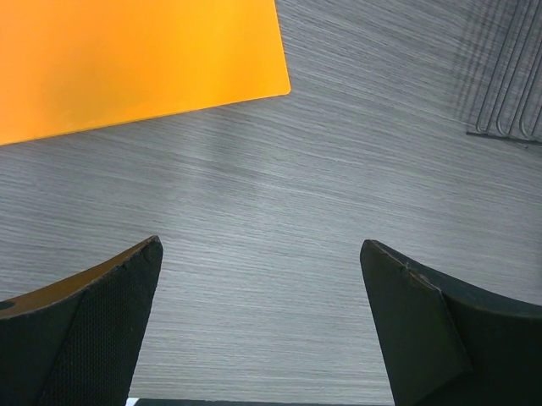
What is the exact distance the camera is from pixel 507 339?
61 millimetres

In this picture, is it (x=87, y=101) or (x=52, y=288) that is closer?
(x=52, y=288)

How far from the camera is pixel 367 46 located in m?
0.30

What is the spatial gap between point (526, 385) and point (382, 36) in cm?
31.2

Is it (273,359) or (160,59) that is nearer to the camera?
(160,59)

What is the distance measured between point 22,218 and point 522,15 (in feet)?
1.65

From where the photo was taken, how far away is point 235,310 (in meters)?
0.32

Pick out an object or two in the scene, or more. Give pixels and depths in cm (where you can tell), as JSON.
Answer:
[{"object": "flat orange board", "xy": [135, 59], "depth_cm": 25.2}, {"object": "wire rack", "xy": [508, 85]}]

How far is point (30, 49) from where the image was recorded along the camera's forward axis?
9.15 inches

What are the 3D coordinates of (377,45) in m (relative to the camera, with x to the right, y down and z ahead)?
(0.097, -0.147, 0.304)

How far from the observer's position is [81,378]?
0.08 m

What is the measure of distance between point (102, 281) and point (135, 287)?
23mm

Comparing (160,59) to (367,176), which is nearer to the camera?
(160,59)

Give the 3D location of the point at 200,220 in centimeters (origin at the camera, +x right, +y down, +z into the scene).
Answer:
(-6.3, 1.4, 29.3)

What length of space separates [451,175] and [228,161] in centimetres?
23.8

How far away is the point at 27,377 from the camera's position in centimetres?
6.5

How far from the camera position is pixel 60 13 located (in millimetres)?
234

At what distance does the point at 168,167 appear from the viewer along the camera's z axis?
10.94 inches
